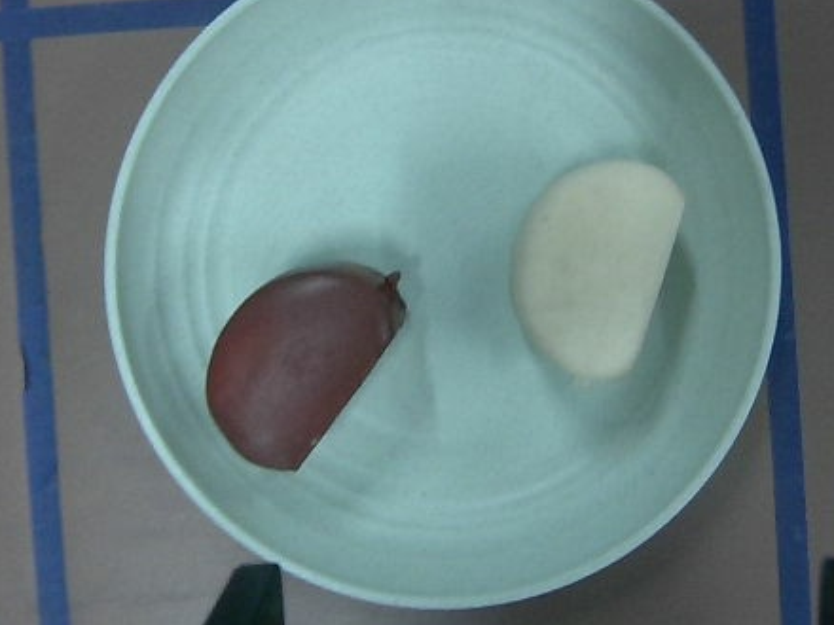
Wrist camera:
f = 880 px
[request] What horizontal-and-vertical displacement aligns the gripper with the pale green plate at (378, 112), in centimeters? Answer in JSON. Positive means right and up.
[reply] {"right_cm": -4.3, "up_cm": 9.3}
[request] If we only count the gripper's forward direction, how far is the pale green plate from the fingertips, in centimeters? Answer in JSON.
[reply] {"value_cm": 12.3}
